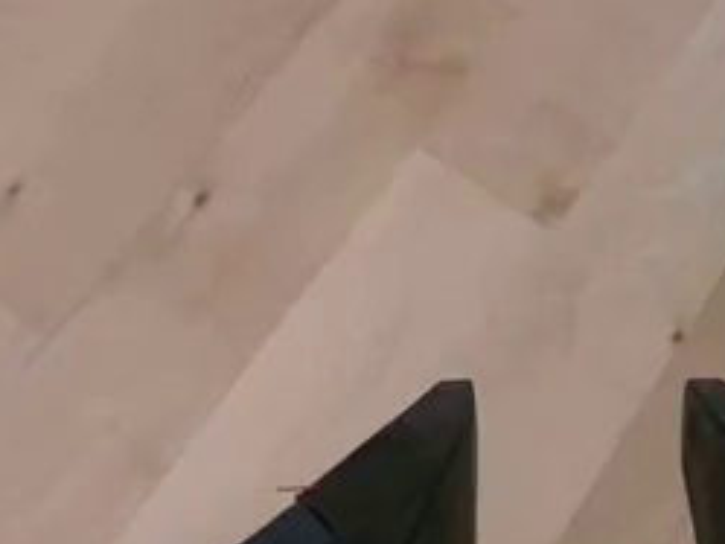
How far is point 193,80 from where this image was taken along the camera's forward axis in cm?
28.7

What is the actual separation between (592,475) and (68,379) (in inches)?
5.59

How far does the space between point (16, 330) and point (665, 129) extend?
0.192 meters

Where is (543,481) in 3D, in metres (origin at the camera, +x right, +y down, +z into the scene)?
(0.048, 0.056, 0.247)

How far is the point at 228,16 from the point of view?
0.960ft

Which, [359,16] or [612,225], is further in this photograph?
[359,16]

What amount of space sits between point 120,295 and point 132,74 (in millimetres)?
67

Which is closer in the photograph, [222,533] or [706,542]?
[706,542]

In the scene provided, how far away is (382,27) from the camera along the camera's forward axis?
28.9 cm

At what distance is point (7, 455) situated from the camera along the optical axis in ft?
0.848

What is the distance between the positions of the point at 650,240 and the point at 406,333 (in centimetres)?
7.5

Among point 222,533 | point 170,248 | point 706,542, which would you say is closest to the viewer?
point 706,542

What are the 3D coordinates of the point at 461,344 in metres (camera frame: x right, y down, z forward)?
(0.028, 0.020, 0.259)

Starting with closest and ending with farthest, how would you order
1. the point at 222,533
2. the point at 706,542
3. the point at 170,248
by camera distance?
the point at 706,542 → the point at 222,533 → the point at 170,248

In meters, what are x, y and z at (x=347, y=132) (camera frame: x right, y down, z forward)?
(-0.003, -0.041, 0.280)

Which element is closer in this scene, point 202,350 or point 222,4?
point 202,350

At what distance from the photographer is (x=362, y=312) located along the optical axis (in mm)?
263

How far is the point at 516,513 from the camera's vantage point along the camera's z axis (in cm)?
24.5

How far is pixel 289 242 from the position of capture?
271 mm

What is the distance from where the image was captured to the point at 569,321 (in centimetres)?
25.9

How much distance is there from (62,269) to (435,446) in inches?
8.11

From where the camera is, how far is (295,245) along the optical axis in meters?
0.270

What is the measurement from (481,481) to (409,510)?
180mm
